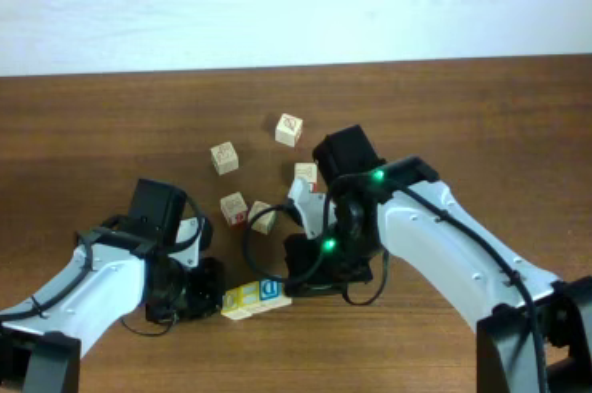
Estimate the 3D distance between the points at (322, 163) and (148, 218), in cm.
19.1
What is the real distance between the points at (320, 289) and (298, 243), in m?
0.06
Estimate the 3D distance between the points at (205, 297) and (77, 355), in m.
0.35
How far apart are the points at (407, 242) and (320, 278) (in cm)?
19.0
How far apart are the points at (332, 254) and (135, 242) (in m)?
0.22
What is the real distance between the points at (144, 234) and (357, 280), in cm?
24.8
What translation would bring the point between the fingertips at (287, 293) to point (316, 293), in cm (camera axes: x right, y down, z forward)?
2.9, -0.1, -8.6
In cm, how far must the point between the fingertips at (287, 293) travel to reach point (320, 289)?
9.8
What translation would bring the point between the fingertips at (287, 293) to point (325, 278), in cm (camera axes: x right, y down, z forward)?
3.9, -1.7, -9.4
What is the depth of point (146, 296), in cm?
69.9
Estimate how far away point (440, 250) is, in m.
0.58
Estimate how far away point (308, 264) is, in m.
0.81
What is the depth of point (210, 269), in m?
0.85
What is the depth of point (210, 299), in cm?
84.2
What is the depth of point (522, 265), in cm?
54.5
